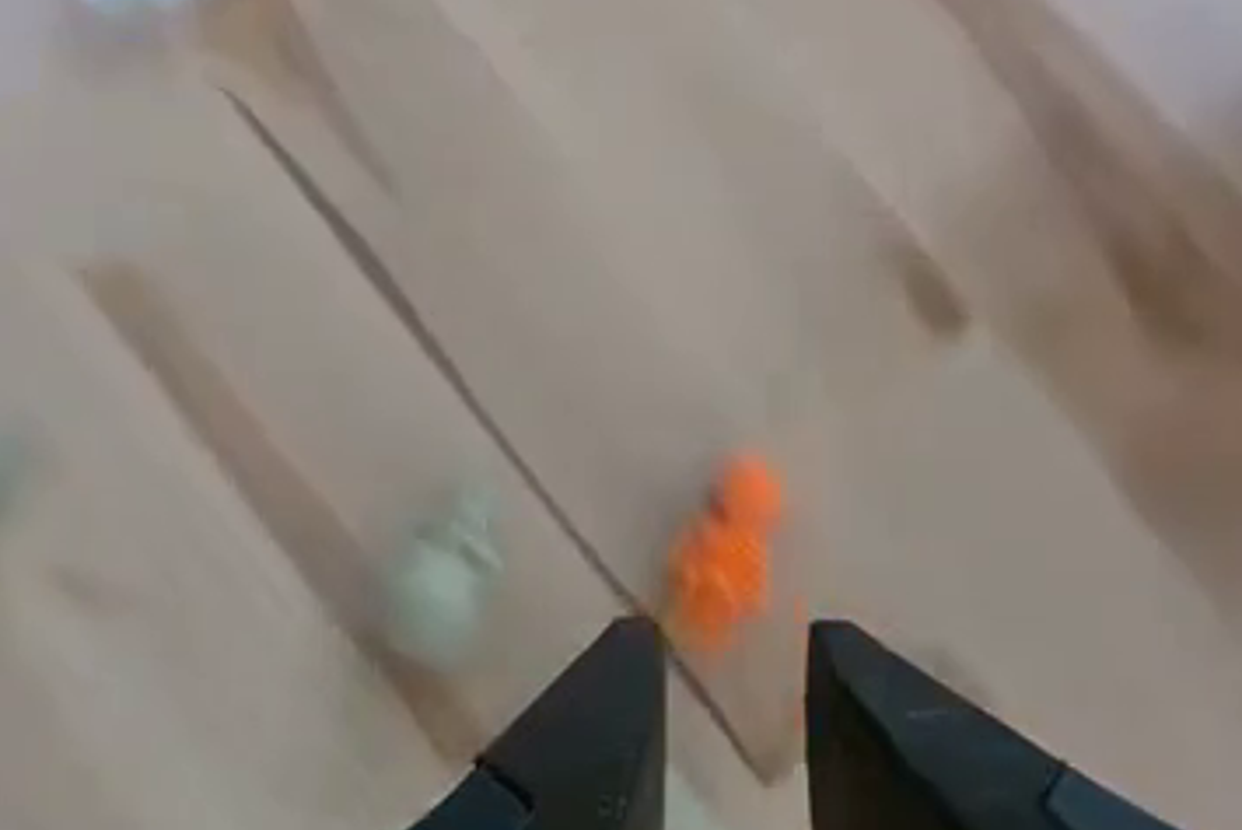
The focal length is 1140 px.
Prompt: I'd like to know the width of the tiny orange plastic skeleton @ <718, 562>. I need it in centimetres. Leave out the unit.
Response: 1.7

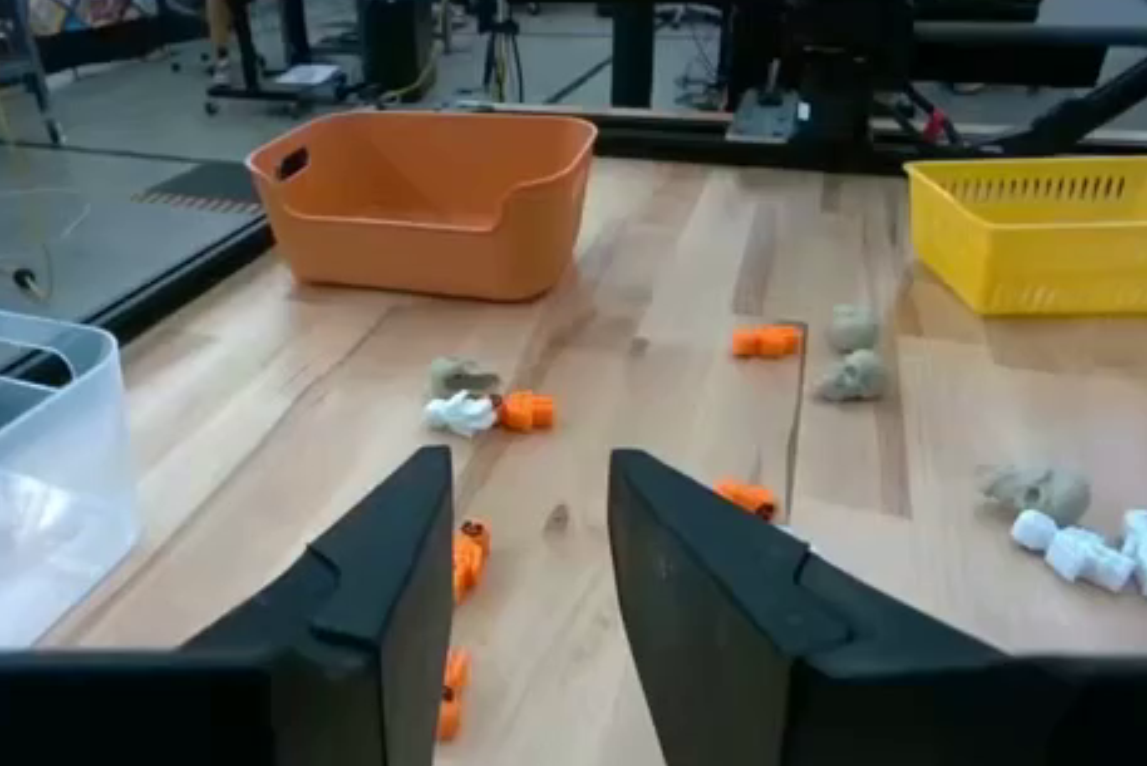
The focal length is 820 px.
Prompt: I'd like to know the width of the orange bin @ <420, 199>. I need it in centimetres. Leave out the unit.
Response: 19.3

